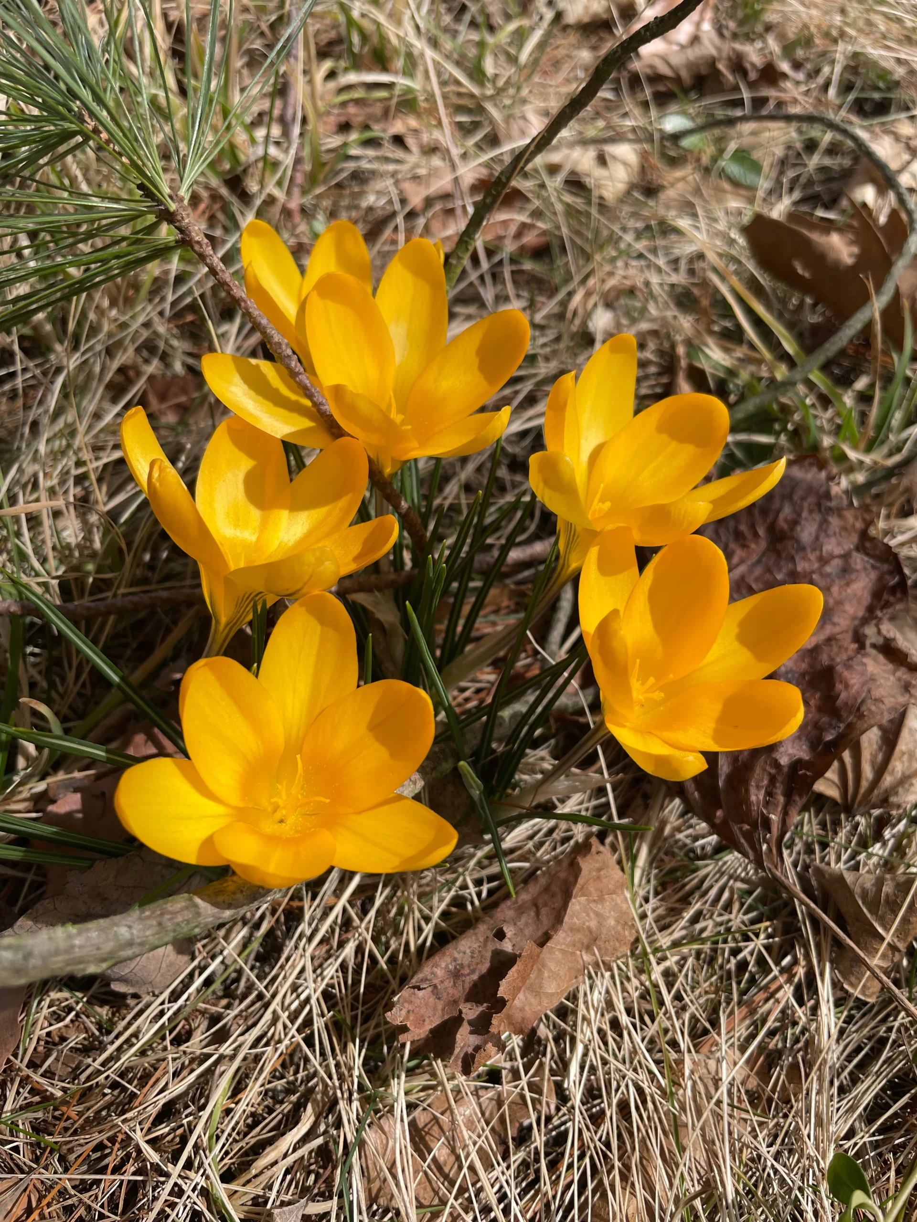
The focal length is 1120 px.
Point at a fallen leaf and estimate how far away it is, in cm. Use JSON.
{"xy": [518, 959], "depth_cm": 23.0}
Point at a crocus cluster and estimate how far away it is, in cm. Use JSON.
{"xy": [301, 534], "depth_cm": 20.5}
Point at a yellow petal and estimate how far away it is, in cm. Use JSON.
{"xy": [413, 312], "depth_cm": 21.8}
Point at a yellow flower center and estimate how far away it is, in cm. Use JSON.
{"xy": [291, 808], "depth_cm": 19.3}
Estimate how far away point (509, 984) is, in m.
0.23
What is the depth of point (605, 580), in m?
0.20
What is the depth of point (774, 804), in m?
0.25
